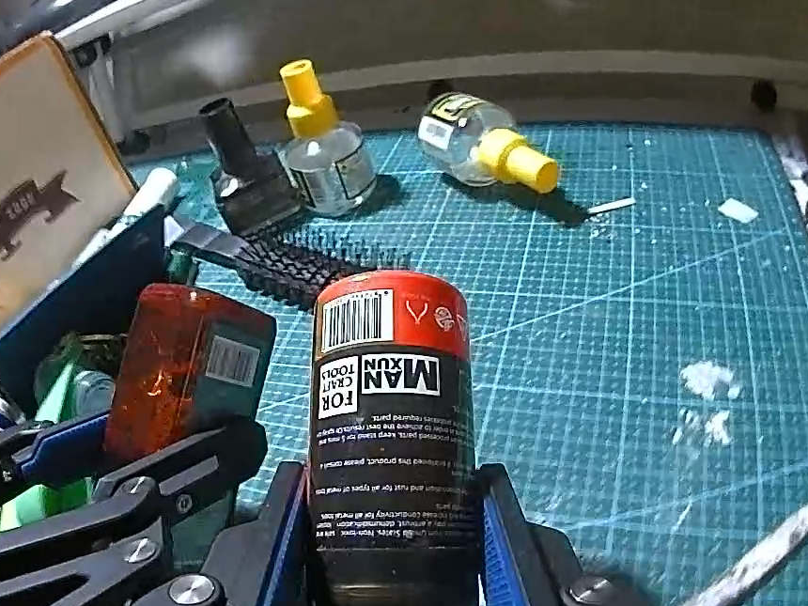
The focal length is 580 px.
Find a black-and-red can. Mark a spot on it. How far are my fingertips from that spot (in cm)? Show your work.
Where the fingertips would meet: at (392, 495), depth ≈ 12.9 cm
Black-and-red can: at (394, 507), depth ≈ 9.6 cm
Ahead = object depth − fingertip depth = 9.6 − 12.9 = -3.3 cm
Right of the fingertips ≈ 0.0 cm
Down from the fingertips ≈ -0.7 cm
Straight-line distance = √(ahead² + right² + down²) = √((-3.3)² + 0.0² + (-0.7)²) = 3.4 cm
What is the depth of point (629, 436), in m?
0.185
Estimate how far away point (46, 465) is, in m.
0.150
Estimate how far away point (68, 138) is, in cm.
33.1
